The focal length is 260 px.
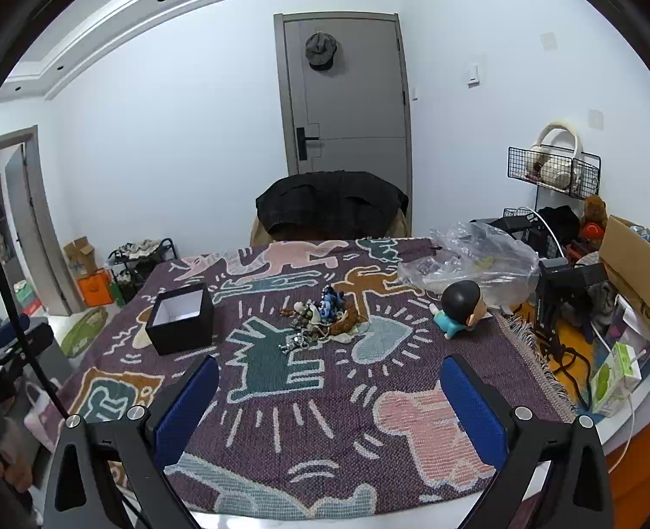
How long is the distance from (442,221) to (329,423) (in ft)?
4.68

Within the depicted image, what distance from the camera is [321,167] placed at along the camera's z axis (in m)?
1.76

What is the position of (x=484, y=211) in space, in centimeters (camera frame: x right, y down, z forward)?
(69.1, -23.9, 98.2)

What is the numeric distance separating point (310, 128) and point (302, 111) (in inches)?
5.48

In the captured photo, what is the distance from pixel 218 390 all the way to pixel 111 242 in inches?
94.11

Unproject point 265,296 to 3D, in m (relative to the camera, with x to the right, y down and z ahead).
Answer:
(-0.117, 0.062, 0.506)

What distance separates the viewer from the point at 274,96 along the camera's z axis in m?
1.52

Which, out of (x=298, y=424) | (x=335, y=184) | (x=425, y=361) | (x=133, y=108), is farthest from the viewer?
(x=133, y=108)

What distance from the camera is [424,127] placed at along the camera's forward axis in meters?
1.42

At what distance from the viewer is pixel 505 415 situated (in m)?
0.06

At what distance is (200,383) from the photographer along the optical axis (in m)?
0.09

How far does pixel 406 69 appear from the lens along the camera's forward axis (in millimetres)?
1436

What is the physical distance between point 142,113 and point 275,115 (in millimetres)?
1077

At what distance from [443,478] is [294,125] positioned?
1.87 metres

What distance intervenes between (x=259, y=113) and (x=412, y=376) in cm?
181.7

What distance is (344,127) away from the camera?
5.383ft

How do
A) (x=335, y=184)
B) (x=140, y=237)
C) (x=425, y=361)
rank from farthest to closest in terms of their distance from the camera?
(x=140, y=237)
(x=335, y=184)
(x=425, y=361)

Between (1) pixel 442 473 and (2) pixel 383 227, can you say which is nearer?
(1) pixel 442 473

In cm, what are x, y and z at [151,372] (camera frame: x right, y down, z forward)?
(-27.7, 16.6, 32.7)

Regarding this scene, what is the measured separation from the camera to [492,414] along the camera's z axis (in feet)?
0.20

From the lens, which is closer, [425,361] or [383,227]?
[425,361]

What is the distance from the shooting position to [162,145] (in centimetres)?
156.0

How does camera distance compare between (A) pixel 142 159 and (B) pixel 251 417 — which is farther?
(A) pixel 142 159
